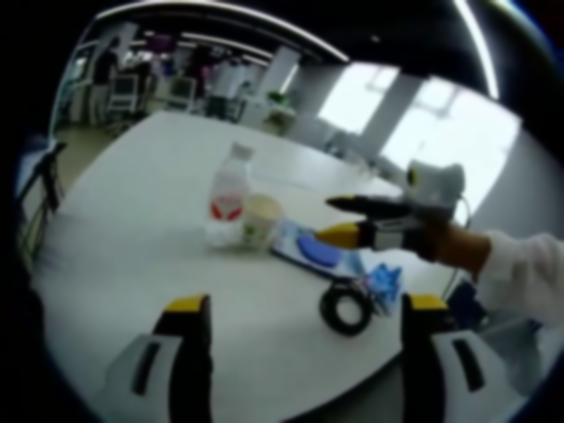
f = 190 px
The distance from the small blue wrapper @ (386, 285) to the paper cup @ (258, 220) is 13.0 inches.
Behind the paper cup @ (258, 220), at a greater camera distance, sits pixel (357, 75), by 110.3 inches.
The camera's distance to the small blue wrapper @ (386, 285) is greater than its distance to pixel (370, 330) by 4.0 inches.
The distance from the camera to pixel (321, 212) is 21.9 inches.
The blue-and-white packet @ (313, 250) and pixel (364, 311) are 6.5 inches apart.
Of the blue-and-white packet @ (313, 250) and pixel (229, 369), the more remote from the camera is the blue-and-white packet @ (313, 250).
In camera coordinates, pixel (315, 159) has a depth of 40.0 inches.
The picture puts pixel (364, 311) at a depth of 12.4 inches.
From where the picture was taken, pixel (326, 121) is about 153.0 inches away.
